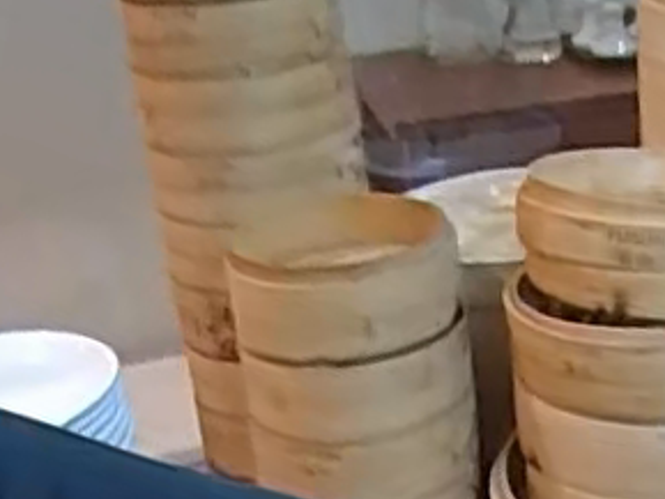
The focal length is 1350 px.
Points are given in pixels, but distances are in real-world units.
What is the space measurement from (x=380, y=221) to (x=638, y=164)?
0.582 ft

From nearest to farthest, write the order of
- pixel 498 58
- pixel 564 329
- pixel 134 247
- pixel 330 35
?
1. pixel 564 329
2. pixel 330 35
3. pixel 134 247
4. pixel 498 58

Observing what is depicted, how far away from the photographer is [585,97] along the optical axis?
183.1cm

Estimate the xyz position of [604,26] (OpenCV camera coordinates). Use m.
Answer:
(0.416, -0.344, 2.039)

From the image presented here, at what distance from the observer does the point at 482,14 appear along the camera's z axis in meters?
2.24

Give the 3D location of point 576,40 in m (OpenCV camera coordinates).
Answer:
(0.385, -0.332, 2.107)

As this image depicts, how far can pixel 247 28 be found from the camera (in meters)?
0.90

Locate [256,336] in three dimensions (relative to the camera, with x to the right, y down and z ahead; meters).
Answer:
(-0.046, 0.054, 0.849)

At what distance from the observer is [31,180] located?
41.75 inches

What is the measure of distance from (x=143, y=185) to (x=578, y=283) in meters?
0.35

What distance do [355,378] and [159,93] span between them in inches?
9.60

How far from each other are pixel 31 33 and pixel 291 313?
333 millimetres

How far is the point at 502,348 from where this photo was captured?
910mm

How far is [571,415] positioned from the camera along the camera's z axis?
31.06 inches

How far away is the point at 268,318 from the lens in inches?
32.98

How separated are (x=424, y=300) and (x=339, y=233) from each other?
0.361ft

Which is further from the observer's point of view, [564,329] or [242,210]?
[242,210]

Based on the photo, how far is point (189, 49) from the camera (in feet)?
2.99

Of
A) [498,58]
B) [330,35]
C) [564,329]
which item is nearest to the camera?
[564,329]

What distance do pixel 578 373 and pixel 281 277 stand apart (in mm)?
186

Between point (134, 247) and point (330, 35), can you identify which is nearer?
point (330, 35)

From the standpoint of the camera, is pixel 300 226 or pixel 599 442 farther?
pixel 300 226

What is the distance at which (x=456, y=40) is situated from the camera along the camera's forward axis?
7.550 feet
